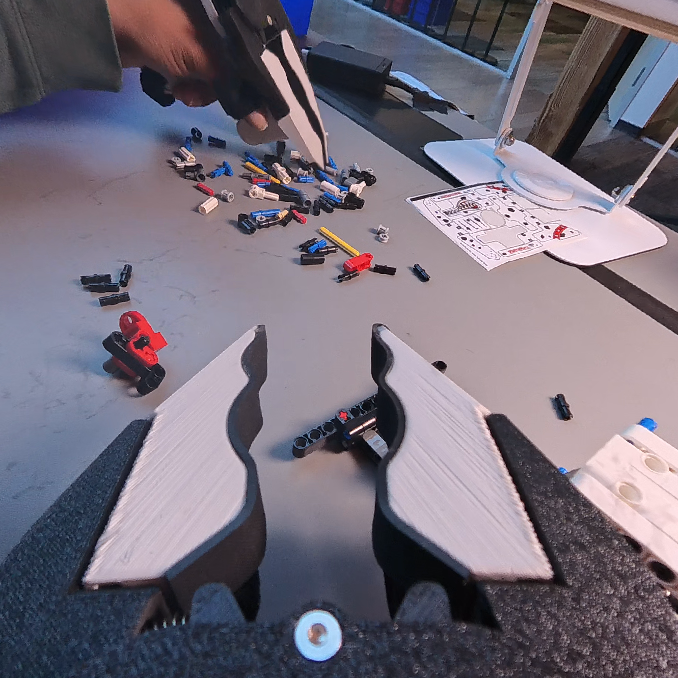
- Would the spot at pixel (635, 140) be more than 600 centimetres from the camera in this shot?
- No.
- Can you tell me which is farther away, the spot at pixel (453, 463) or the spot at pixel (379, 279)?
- The spot at pixel (379, 279).
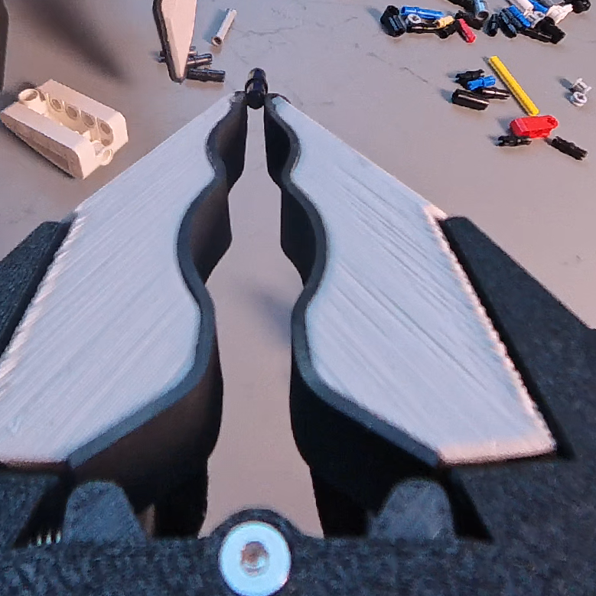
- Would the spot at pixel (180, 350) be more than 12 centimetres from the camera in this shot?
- No.
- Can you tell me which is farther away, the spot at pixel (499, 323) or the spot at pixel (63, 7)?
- The spot at pixel (63, 7).
